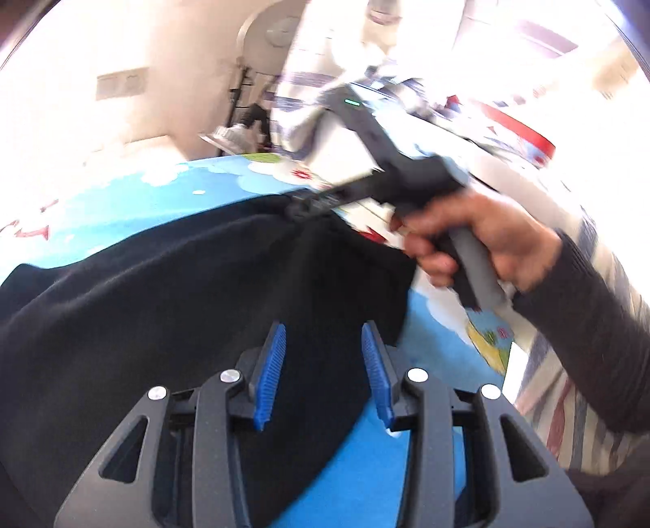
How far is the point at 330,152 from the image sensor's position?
0.445 metres

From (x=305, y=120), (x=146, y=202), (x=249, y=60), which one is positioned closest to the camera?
(x=146, y=202)

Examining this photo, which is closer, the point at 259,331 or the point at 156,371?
the point at 156,371

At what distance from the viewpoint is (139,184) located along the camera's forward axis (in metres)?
0.310

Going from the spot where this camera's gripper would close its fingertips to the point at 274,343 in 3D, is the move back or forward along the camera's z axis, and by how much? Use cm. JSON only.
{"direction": "back", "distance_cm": 3.4}

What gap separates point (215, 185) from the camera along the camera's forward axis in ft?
1.162

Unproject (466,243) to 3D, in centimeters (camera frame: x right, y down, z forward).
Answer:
(10.5, -1.8, 16.3)

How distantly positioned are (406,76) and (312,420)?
50.7 centimetres

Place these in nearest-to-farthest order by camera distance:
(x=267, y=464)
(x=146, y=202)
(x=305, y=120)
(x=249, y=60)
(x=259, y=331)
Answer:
(x=267, y=464) → (x=259, y=331) → (x=146, y=202) → (x=305, y=120) → (x=249, y=60)

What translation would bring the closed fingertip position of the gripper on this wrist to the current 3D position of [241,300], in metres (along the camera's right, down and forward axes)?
(-0.063, -0.010, 0.052)

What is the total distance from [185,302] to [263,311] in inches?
2.36

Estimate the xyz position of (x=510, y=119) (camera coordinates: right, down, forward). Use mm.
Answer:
(365, -291, 323)

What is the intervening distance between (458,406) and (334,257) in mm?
180

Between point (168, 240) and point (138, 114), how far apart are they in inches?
27.12

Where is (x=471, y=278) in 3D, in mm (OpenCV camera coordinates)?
(114, 9, 170)

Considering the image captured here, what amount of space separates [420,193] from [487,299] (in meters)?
0.098

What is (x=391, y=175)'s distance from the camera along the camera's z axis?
0.516 feet

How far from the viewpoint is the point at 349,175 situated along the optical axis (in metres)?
0.431

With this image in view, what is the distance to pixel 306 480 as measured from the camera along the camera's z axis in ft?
0.370

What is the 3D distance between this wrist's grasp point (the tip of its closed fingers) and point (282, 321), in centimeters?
5.8

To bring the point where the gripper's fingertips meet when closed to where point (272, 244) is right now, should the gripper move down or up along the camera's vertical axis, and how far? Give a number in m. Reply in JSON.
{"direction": "up", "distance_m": 0.056}

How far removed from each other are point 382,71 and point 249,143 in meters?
0.379

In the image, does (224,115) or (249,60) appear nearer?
(249,60)

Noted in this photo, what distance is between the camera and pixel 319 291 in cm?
20.6

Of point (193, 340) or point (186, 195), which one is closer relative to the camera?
point (193, 340)

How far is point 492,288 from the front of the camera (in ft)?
0.528

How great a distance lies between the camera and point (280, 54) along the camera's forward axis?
1.710 ft
